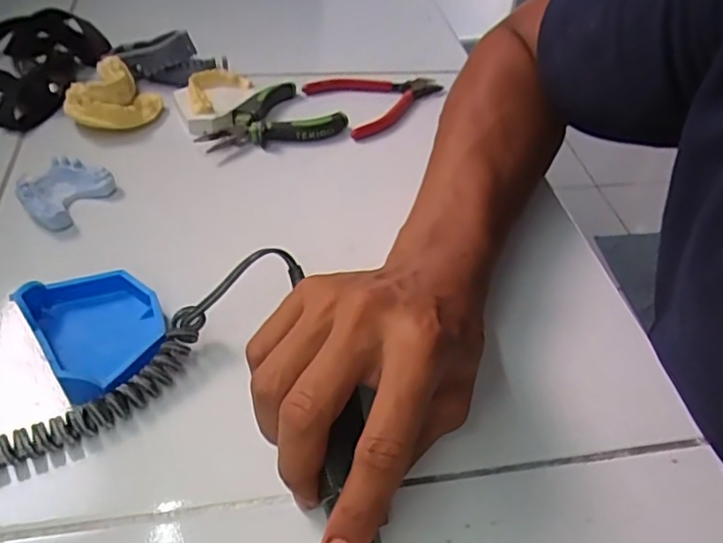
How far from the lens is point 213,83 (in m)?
0.493

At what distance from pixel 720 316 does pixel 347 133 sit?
0.304 meters

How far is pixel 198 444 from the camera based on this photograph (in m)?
0.296

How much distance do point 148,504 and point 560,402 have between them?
22.0 centimetres

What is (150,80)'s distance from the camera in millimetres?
518

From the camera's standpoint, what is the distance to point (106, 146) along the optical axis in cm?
44.6

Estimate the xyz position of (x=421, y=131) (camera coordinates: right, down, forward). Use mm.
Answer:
(50, -118, 510)

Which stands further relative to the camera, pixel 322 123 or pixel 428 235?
pixel 322 123

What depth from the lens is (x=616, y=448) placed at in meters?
0.314

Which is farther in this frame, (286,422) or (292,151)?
(292,151)

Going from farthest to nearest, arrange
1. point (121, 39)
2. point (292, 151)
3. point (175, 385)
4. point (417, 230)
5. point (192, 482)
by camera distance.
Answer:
point (121, 39)
point (292, 151)
point (417, 230)
point (175, 385)
point (192, 482)

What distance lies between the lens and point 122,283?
13.84 inches

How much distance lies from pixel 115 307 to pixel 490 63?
11.89 inches

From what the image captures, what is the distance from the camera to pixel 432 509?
28.4 cm

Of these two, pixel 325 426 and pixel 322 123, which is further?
pixel 322 123

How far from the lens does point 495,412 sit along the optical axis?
0.324 meters

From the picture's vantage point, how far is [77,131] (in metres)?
0.445

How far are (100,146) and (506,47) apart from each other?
0.998 ft

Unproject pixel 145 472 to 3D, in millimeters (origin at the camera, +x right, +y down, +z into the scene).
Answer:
(-101, 95, 284)

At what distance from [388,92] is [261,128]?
0.133m

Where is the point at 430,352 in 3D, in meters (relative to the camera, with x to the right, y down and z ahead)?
(0.029, 0.034, 0.253)

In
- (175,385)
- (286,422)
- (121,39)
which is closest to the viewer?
(286,422)

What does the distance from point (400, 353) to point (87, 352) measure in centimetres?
18.0
